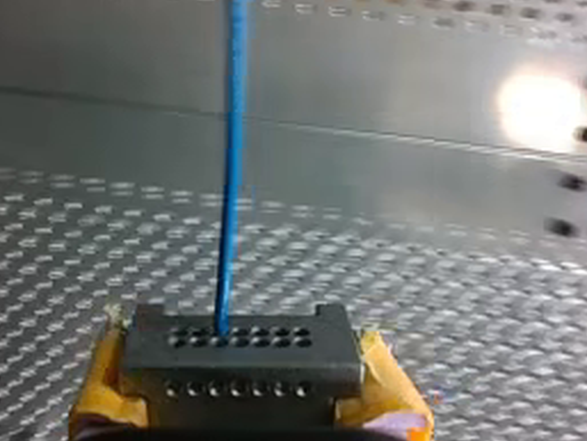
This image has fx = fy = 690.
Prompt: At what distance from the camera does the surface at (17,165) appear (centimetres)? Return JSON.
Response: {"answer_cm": 44.1}

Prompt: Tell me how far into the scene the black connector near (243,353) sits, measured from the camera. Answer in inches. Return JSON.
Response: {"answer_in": 4.6}

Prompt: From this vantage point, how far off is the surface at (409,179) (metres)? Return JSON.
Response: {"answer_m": 0.452}

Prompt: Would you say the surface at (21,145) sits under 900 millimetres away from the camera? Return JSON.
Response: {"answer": true}

